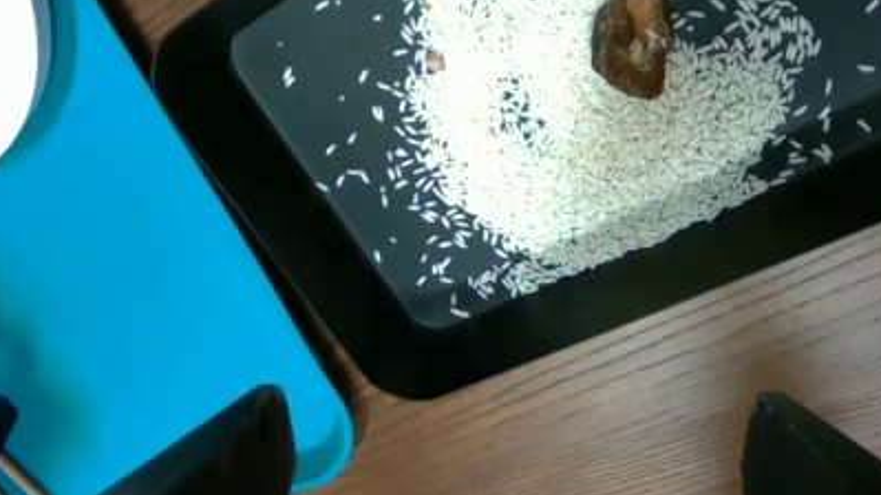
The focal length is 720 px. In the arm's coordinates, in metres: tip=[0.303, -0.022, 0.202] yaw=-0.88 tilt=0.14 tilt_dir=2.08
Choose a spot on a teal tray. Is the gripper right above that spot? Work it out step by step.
Teal tray: pixel (62, 281)
Spot straight below the gripper: (589, 56)
Error right in the picture ~ -0.272 m
Error up in the picture ~ -0.134 m
Picture right, in the arm's axes = (cos(yaw), sin(yaw)) = (cos(-0.88), sin(-0.88)) = (0.637, -0.771)
Picture up, in the arm's axes = (-sin(yaw), cos(yaw)) = (0.771, 0.637)
Move = error right * picture right + error up * picture up = -0.272 * (0.637, -0.771) + (-0.134) * (0.771, 0.637) = (-0.277, 0.124) m
New position = tip + move = (0.303, -0.022) + (-0.277, 0.124) = (0.026, 0.102) m
Distance to move = sqrt((-0.277)**2 + 0.124**2) = 0.303 m
Lined up (within 0.02 m)? 0.303 >= 0.02, so no
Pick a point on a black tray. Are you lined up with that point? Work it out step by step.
Black tray: pixel (425, 352)
Spot straight below the gripper: (589, 56)
Error right in the picture ~ -0.072 m
Error up in the picture ~ -0.145 m
Picture right, in the arm's axes = (cos(yaw), sin(yaw)) = (cos(-0.88), sin(-0.88)) = (0.637, -0.771)
Picture up, in the arm's axes = (-sin(yaw), cos(yaw)) = (0.771, 0.637)
Move = error right * picture right + error up * picture up = -0.072 * (0.637, -0.771) + (-0.145) * (0.771, 0.637) = (-0.158, -0.037) m
New position = tip + move = (0.303, -0.022) + (-0.158, -0.037) = (0.145, -0.059) m
Distance to move = sqrt((-0.158)**2 + (-0.037)**2) = 0.162 m
Lined up (within 0.02 m)? 0.162 >= 0.02, so no
